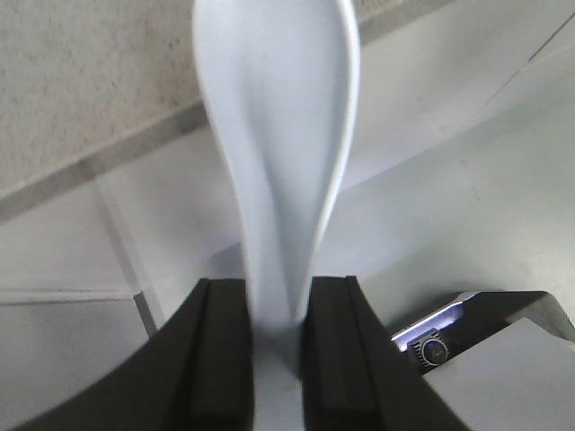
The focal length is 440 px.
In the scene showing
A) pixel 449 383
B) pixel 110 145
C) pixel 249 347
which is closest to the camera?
pixel 249 347

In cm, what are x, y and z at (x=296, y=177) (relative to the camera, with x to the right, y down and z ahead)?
(0.5, -0.5, 10.9)

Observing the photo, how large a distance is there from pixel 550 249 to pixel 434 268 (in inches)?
11.20

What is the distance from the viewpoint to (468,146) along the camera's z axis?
1.136 m

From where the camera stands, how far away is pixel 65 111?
0.331 metres

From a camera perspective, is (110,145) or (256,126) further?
(110,145)

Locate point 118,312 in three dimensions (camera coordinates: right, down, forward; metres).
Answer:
(-0.331, 0.242, 0.936)

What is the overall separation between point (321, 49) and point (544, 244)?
1.169 m

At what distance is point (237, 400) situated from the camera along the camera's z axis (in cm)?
7.2

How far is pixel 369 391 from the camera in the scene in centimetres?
7.1

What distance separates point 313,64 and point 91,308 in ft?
2.709

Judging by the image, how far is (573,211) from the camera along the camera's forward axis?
3.658 feet

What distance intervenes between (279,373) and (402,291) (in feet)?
3.288

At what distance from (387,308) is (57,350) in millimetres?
703

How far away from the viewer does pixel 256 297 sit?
10.2 centimetres

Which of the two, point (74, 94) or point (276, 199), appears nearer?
point (276, 199)

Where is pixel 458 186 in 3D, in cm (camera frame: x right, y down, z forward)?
(46.0, -2.6, 112.7)

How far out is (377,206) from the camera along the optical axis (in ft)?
3.607

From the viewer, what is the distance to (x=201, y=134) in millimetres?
388

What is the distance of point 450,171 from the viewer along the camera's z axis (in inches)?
44.64

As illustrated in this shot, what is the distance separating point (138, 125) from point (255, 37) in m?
0.239

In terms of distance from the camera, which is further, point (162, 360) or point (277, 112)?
point (277, 112)

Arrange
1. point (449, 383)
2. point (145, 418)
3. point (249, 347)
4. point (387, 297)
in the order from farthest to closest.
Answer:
point (387, 297) > point (449, 383) > point (249, 347) > point (145, 418)
